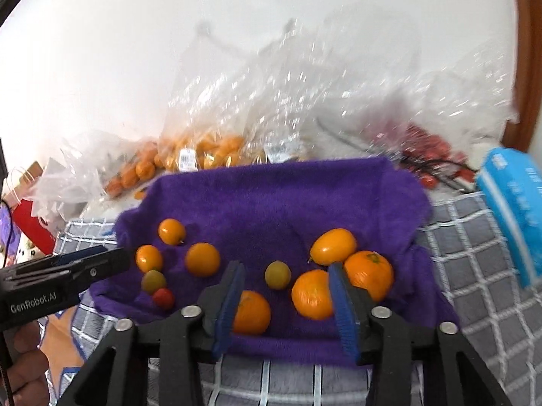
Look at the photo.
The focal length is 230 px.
Query: Let me know the depth of the purple towel. A rough figure will do. Don't use digits.
Result: twenty-nine centimetres
Query: Let me know the depth of the yellow-green fruit. A rough figure will do. Don't use digits.
Result: twenty centimetres
Query: 1.2 centimetres: is the yellow-green fruit wider than that? Write 1 for yes and 0 for no.
Result: 1
